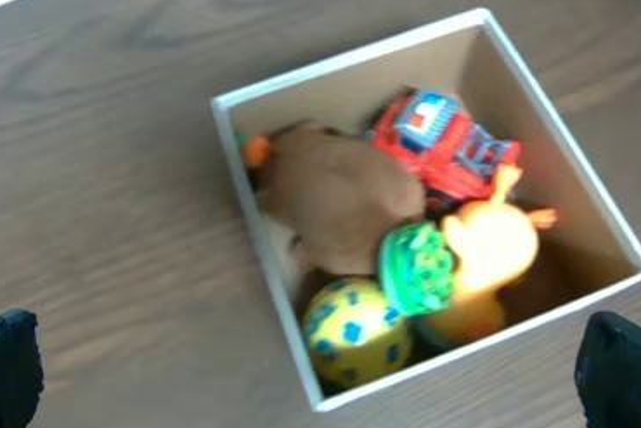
Q1. Is the horizontal gap from the yellow duck at column 491, row 234 to the left edge bigger than half the image width? Return JSON.
A1. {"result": "yes"}

Q2. On which side should I place a label so it sits over the yellow duck at column 491, row 234, left or right? Return JSON.
A2. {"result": "right"}

